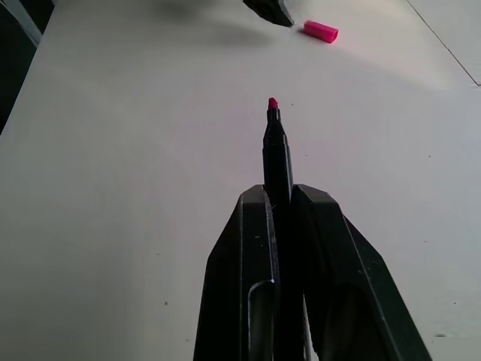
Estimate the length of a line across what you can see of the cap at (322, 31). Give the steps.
Real span ≈ 3.4 cm
Edge pixels: (304, 26), (336, 36)
Span in the image = √((336 − 304)² + (36 − 26)²) = 34 px
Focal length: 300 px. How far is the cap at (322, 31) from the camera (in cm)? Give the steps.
Depth = focal length × real span ÷ span in the image = 300 × 3.4 ÷ 34 = 30.0 cm
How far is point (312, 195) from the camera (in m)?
0.079
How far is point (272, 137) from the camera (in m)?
0.097
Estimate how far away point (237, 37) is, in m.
0.286
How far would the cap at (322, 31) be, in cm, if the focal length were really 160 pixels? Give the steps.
Depth = focal length × real span ÷ span in the image = 160 × 3.4 ÷ 34 = 16.0 cm
